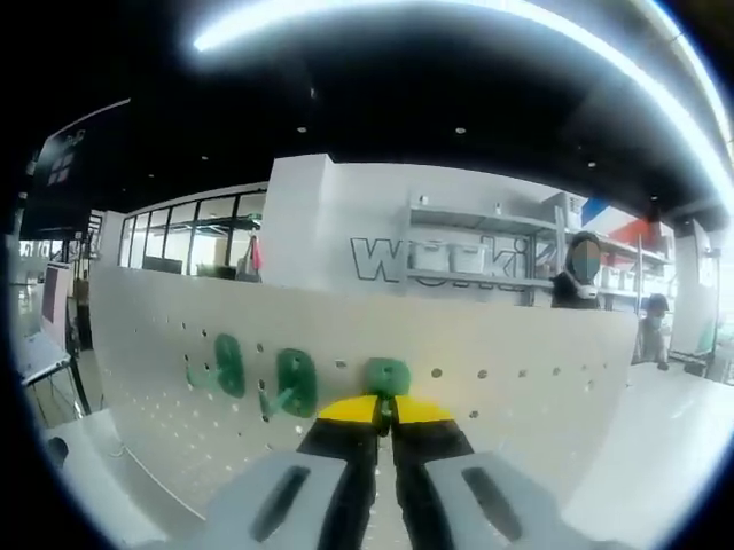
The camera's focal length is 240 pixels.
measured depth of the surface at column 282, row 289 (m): 0.13
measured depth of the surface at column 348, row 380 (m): 0.12
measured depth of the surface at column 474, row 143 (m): 2.15
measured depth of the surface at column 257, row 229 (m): 3.41
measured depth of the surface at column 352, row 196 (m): 2.73
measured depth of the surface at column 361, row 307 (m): 0.12
